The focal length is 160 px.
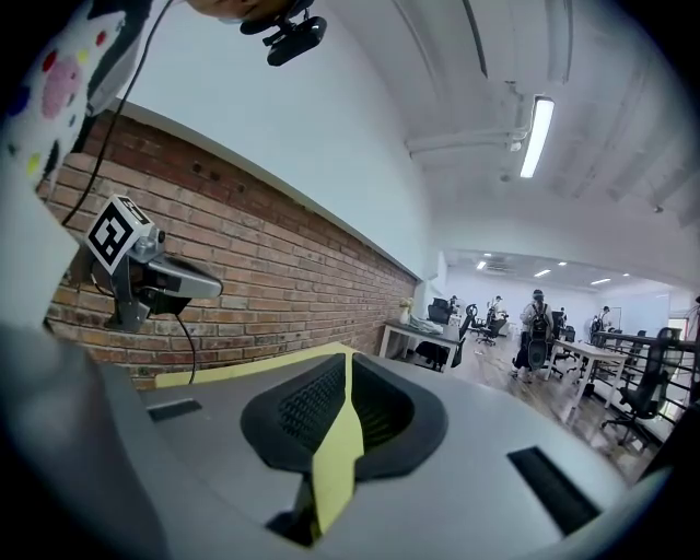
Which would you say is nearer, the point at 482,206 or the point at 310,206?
the point at 310,206

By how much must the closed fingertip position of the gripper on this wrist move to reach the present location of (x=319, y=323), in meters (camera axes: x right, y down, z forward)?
(-0.191, 0.250, 0.927)

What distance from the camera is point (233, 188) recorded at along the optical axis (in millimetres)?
530

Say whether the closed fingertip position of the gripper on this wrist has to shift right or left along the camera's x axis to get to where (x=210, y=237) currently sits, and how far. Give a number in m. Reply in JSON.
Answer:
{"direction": "left", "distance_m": 0.513}

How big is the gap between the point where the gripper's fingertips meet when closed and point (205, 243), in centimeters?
67.0

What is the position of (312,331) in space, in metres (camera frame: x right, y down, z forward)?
(-0.240, 0.348, 0.990)

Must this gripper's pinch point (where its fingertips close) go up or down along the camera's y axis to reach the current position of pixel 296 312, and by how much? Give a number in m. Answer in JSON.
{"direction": "down", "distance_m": 0.146}

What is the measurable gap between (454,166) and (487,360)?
12.832 ft

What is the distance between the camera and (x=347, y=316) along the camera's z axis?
128.2 centimetres

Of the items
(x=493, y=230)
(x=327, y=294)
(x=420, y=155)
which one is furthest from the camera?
(x=493, y=230)

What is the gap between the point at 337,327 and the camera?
1.192 metres

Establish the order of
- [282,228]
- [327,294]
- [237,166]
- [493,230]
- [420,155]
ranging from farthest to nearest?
1. [493,230]
2. [420,155]
3. [327,294]
4. [282,228]
5. [237,166]

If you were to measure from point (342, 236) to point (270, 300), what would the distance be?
63.1cm

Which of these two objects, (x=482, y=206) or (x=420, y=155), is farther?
(x=482, y=206)

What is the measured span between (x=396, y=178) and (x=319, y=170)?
103.0cm

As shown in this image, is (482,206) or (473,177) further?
(482,206)

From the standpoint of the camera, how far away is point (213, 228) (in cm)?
50.1

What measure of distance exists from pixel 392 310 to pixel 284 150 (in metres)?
1.983

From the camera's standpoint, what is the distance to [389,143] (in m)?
1.264

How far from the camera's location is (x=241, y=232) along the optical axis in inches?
23.28

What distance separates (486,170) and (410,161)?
1.282 m

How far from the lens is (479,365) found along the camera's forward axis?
8.241 ft

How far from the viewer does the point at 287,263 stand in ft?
2.612

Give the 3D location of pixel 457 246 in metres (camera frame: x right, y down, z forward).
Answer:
(1.974, -0.549, 2.716)

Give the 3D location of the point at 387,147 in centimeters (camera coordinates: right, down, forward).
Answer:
(32.9, -114.8, 123.0)

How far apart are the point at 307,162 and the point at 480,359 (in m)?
4.454

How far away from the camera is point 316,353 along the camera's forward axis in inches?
27.25
